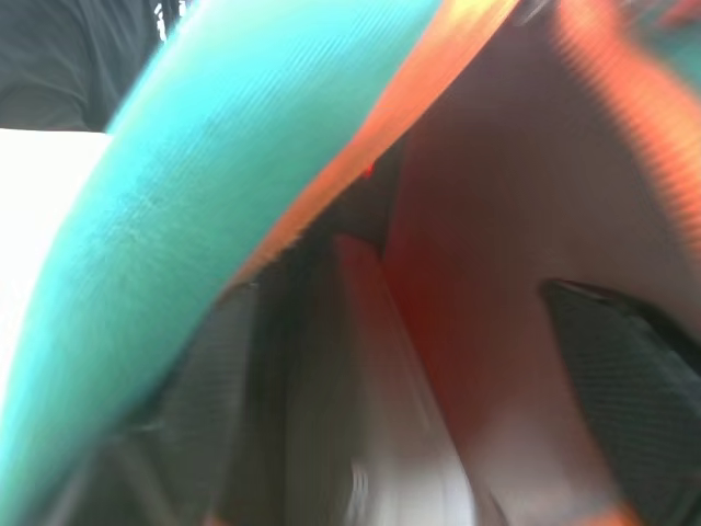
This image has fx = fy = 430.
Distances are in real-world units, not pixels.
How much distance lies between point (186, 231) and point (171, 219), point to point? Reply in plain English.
About 0.1 inches apart.
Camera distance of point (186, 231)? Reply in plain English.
Estimated at 2.5 inches.
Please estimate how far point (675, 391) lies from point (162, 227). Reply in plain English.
Roughly 3.1 inches.
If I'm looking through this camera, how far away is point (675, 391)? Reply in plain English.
Its depth is about 2.4 inches.
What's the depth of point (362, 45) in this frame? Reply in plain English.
About 2.5 inches.
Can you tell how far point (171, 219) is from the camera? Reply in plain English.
About 2.5 inches.
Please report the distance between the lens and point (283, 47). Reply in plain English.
I'd estimate 2.4 inches.
